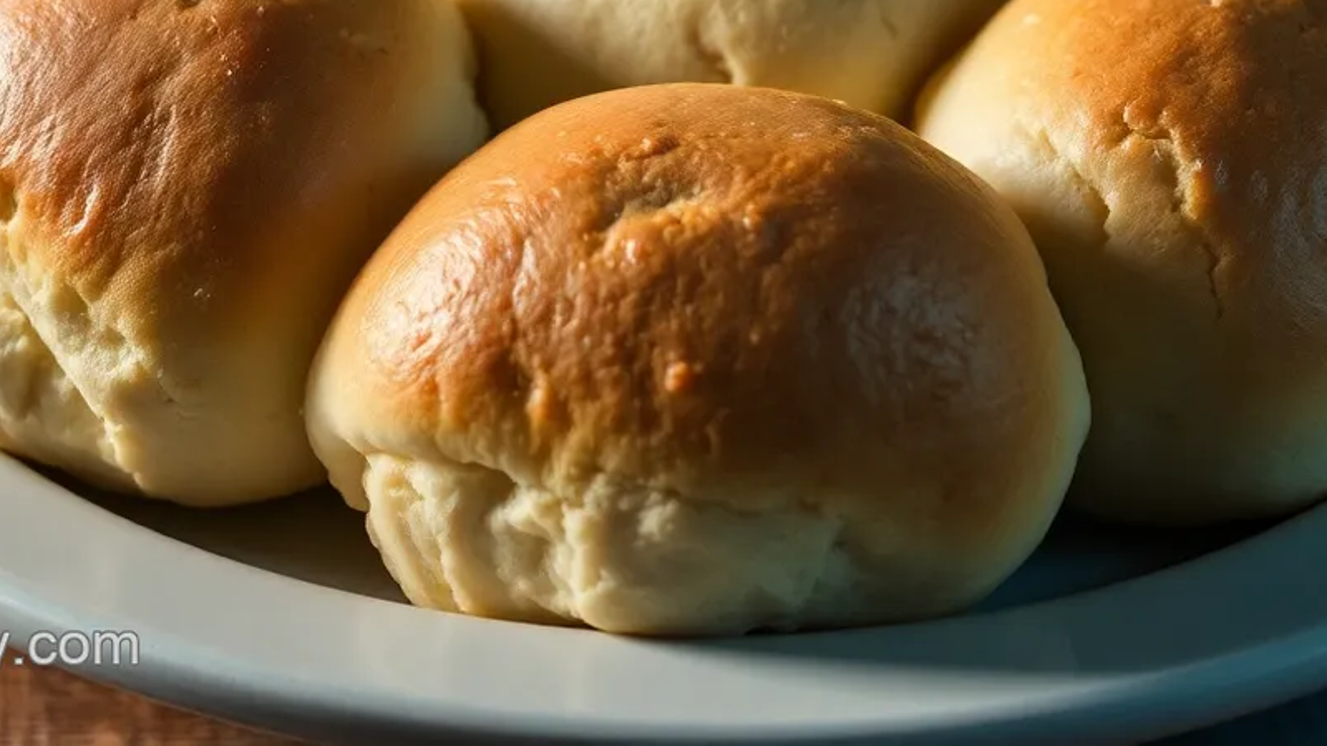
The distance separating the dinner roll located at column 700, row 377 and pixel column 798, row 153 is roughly 0.030m.
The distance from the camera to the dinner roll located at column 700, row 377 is 0.348m.
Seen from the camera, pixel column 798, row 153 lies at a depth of 0.364m.
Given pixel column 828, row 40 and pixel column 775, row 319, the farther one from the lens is pixel column 828, row 40.
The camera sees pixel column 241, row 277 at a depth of 0.374m.
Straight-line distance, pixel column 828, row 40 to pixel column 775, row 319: 0.067m.
